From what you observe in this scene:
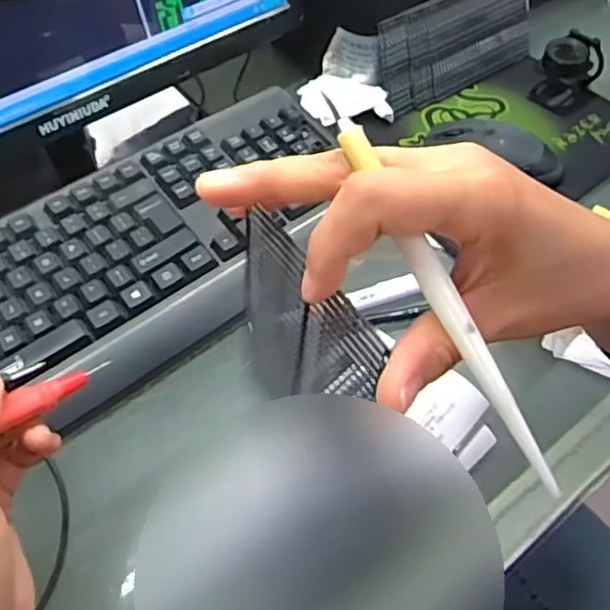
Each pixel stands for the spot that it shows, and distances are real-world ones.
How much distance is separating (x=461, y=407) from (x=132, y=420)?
205 millimetres

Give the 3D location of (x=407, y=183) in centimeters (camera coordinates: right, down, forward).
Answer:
(3.3, -3.9, 19.9)

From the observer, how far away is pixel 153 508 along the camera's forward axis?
389 mm

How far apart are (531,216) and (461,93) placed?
43.7 cm

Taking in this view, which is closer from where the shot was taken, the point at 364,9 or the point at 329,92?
the point at 364,9

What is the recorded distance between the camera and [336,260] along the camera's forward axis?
0.209 metres

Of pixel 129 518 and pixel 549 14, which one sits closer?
pixel 129 518

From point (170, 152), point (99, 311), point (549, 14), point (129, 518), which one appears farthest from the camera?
point (549, 14)

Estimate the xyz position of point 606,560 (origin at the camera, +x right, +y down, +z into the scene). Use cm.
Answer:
(27.6, 23.0, 60.9)

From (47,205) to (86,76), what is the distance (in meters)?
0.103

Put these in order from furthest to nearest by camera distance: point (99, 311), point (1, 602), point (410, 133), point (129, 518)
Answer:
point (410, 133) → point (99, 311) → point (129, 518) → point (1, 602)

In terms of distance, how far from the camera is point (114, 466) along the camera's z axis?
404mm

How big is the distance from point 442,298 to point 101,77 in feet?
1.251

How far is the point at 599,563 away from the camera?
1.987ft

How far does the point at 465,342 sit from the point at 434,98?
17.33 inches

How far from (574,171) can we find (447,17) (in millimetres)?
180

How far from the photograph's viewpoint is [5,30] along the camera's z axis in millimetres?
686

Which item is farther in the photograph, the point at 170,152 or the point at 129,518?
the point at 170,152

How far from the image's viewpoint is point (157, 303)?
0.443 metres

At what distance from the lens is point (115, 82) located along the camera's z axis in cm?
48.8

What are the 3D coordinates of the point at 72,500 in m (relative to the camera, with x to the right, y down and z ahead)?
(-0.133, 0.110, 0.392)

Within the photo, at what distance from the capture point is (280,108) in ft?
1.747

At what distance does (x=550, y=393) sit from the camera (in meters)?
0.428
